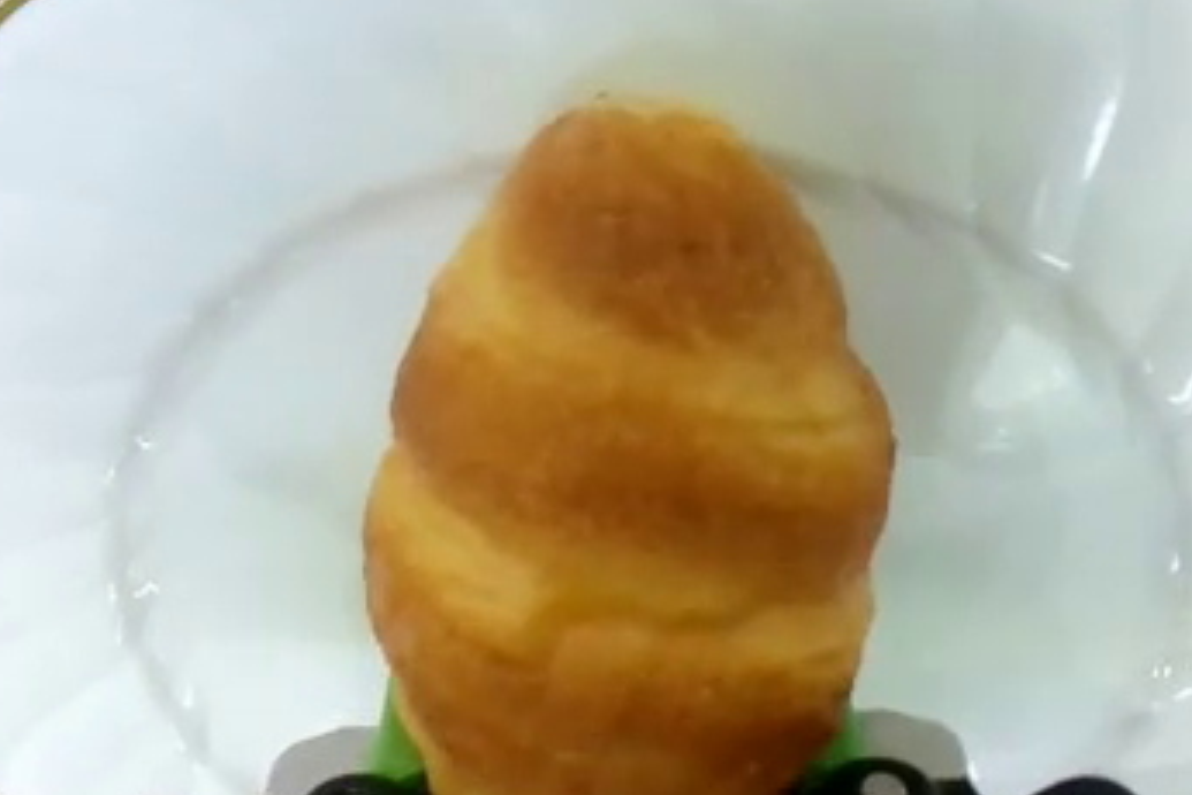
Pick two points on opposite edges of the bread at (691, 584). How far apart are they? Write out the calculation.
Real size ≈ 4.7 cm
Edge pixels: (365, 539), (871, 610)
Apparent size = √((871 - 365)² + (610 - 539)²) = 511 px
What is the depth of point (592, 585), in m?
0.103
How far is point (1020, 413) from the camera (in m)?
0.130
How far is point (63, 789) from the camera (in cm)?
17.9
